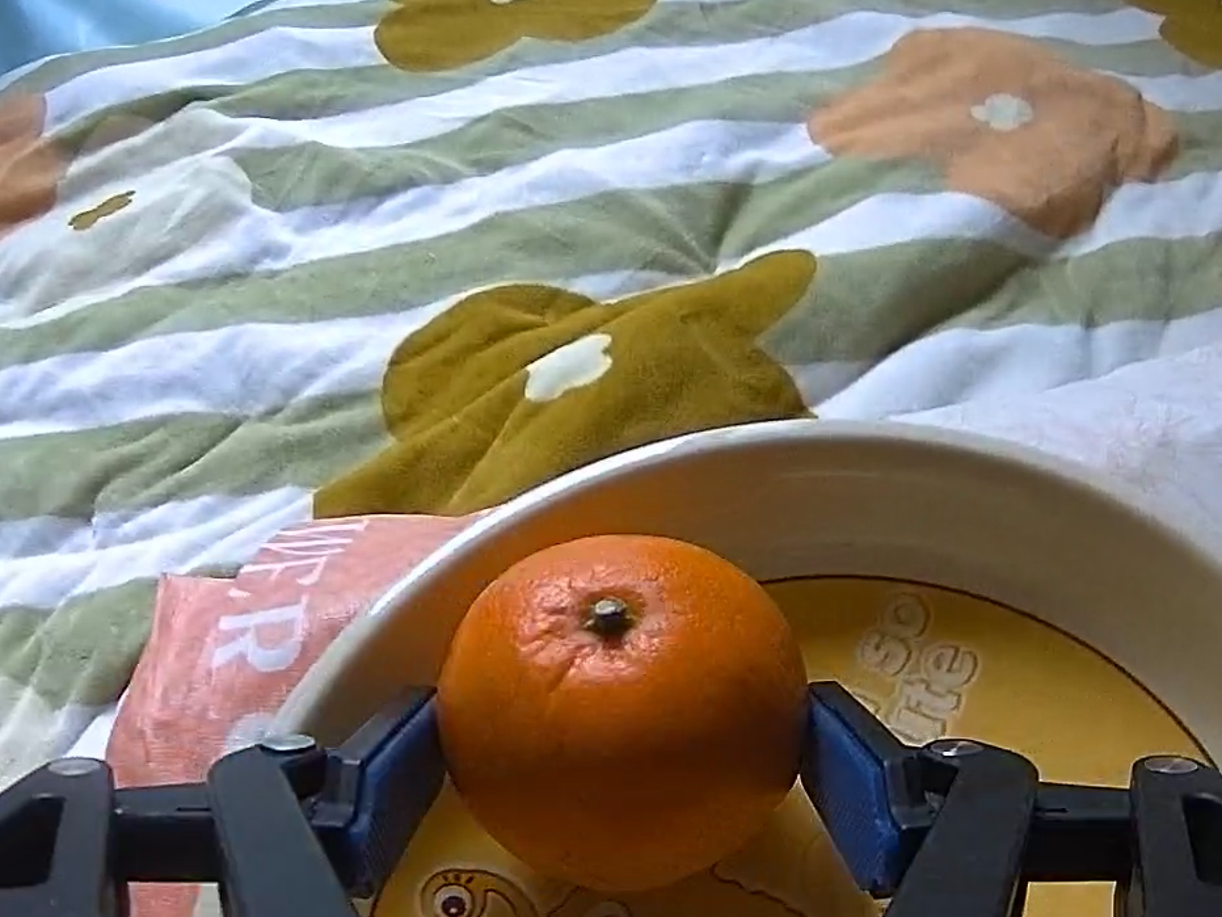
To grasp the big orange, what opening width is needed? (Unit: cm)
About 5.2cm across.
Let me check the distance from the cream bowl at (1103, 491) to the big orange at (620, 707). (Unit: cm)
I get 10.2cm.
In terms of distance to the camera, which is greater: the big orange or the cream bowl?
The cream bowl is further away.
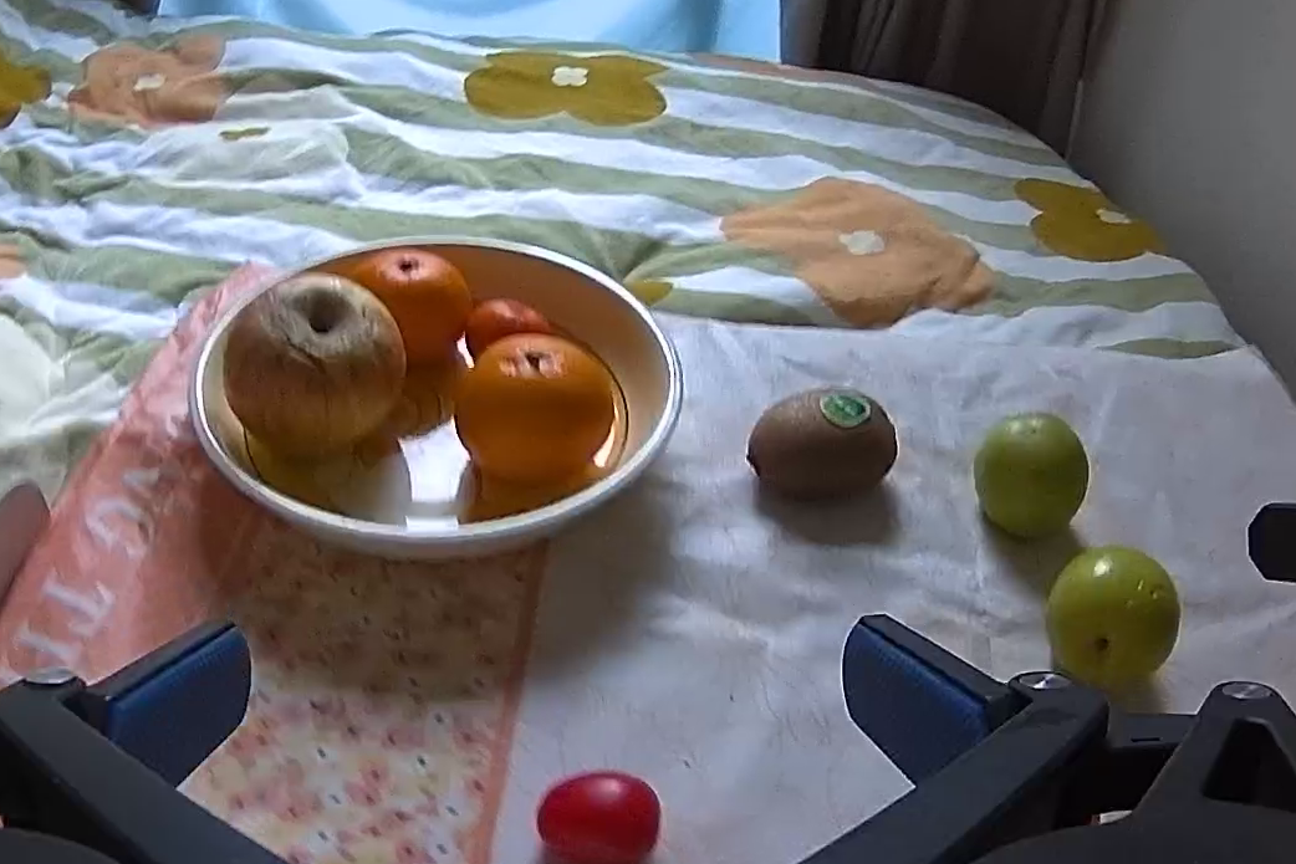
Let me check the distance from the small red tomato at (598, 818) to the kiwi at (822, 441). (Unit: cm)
I get 18.2cm.
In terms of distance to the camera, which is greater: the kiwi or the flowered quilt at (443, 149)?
The flowered quilt is further away.
